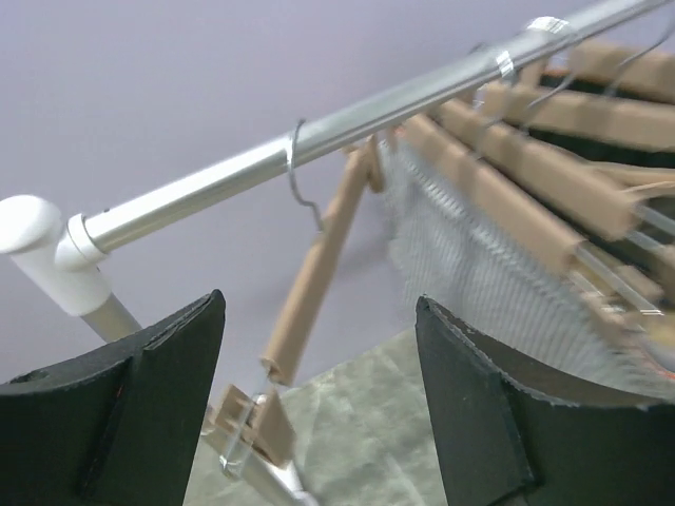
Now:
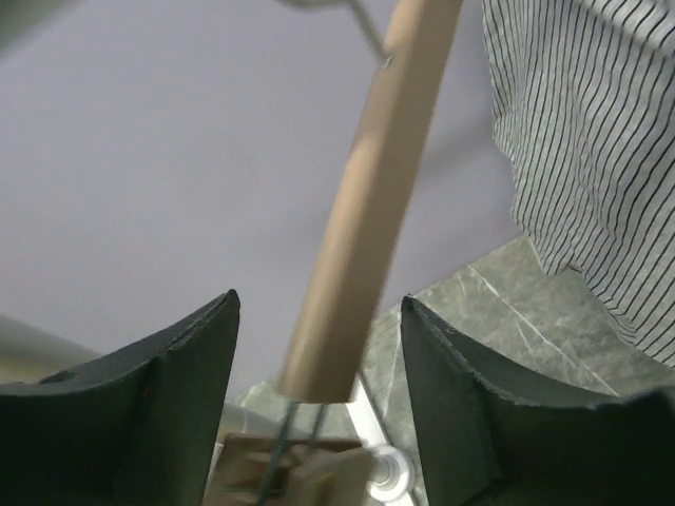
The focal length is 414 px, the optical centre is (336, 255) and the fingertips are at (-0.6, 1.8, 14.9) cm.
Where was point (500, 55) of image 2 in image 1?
[391, 201]
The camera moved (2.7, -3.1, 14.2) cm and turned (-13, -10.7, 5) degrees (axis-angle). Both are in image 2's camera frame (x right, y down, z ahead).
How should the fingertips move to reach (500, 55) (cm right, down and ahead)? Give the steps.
Match in image 1: (391, 201)
Lens distortion: small, but the parallax is too slight for a reliable depth
Depth by eye ≈ 30.8 cm
Right of the camera ≈ 12.4 cm
Down from the camera ≈ -15.1 cm
From the fingertips = (right, down, depth) - fingertips = (12.4, -15.1, 30.8) - (-0.6, 1.8, 14.9) = (13.0, -16.9, 15.9) cm
Between the fingers? no
